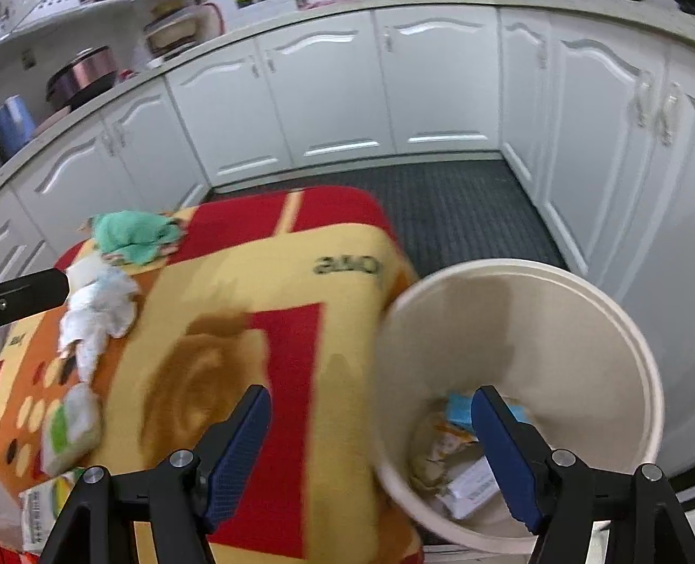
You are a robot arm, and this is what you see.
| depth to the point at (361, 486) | 152 millimetres. |
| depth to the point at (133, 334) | 246 millimetres. |
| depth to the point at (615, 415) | 220 millimetres. |
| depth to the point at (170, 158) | 1220 millimetres. |
